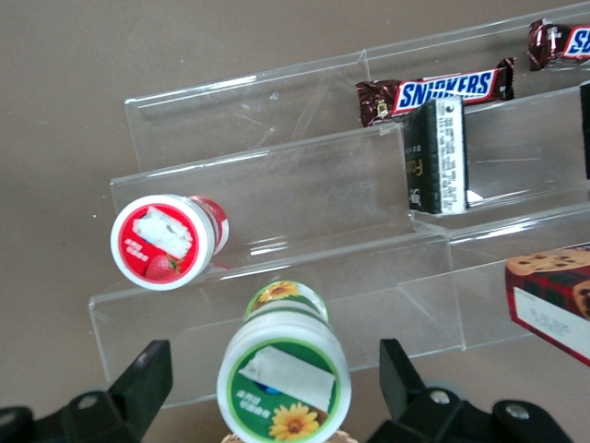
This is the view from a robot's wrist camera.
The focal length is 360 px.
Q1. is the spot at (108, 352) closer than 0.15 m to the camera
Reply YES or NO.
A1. NO.

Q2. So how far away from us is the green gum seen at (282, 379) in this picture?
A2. 0.139 m.

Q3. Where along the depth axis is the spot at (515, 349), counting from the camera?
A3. 0.386 m.

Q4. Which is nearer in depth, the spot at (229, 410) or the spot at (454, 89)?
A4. The spot at (229, 410).

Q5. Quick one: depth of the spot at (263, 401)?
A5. 0.139 m.

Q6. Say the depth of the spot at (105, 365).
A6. 0.223 m.

